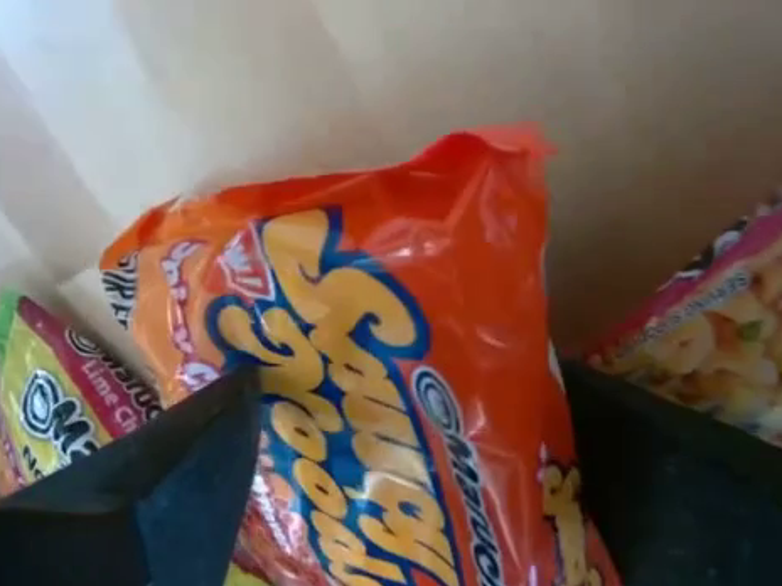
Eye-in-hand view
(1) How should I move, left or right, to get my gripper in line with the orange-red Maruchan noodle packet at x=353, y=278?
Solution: left
